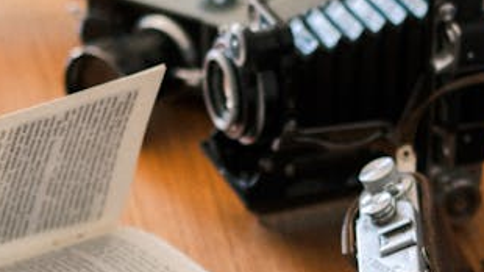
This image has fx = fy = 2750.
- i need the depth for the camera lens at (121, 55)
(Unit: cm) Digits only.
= 112.9
